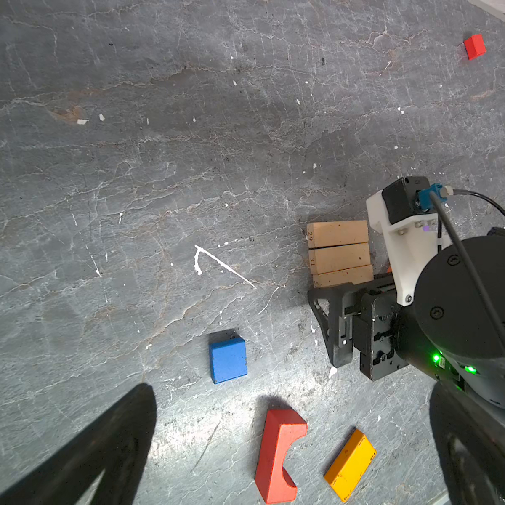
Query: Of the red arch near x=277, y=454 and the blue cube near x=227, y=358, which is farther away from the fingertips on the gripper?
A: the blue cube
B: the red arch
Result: B
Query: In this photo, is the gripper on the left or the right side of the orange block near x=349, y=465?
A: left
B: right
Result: A
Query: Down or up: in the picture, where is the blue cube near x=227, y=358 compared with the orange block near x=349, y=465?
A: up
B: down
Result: A
